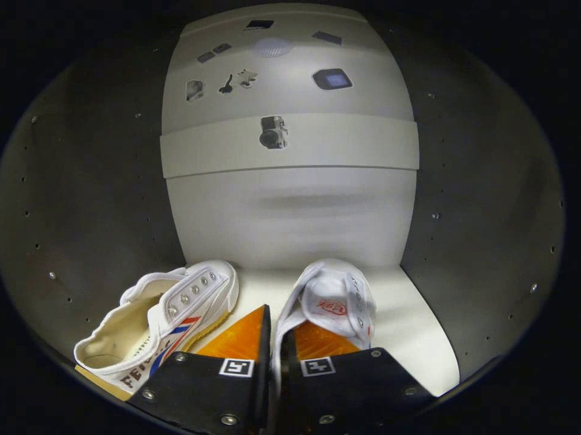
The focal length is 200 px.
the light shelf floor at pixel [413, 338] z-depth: 12.6 cm.
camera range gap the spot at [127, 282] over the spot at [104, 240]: 2.2 cm.
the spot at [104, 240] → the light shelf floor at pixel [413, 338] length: 32.2 cm.
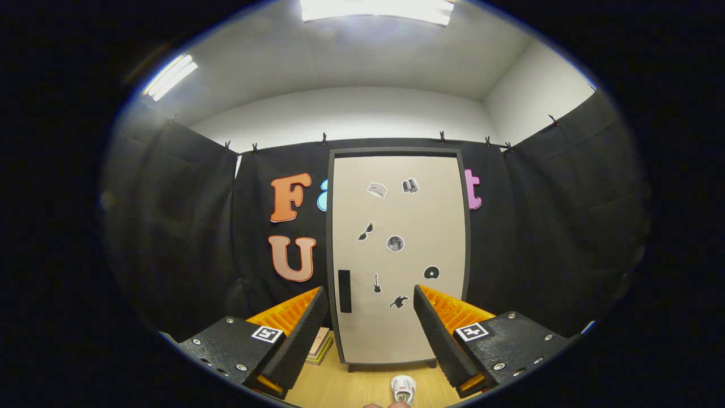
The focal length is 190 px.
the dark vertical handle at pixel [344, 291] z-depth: 41.0 cm.
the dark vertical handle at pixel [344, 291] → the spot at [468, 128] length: 196.0 cm.
